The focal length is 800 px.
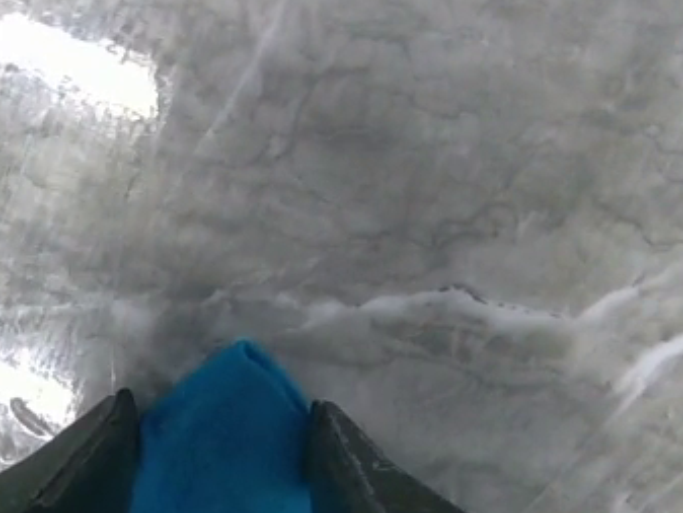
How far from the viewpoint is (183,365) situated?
0.15 metres

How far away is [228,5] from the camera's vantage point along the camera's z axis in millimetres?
137

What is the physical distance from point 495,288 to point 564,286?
0.01 meters

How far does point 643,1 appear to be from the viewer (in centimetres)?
14.6

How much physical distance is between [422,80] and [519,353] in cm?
5.4

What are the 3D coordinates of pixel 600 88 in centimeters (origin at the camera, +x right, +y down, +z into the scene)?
(4.5, -2.9, 14.8)

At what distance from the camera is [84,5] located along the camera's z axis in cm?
13.4

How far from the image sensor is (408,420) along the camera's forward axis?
155mm

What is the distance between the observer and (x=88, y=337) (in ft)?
0.47

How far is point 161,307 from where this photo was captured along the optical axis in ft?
0.47

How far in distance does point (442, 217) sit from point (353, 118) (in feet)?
0.08

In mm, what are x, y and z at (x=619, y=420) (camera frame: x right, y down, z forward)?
(54, 32, 160)

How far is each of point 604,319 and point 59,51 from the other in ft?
0.36

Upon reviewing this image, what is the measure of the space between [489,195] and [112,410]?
7.7cm

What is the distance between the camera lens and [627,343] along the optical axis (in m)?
0.16

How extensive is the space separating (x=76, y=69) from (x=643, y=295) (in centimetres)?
11.2

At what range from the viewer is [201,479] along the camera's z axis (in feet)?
0.47

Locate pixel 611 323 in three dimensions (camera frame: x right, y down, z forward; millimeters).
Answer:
(51, 13, 156)
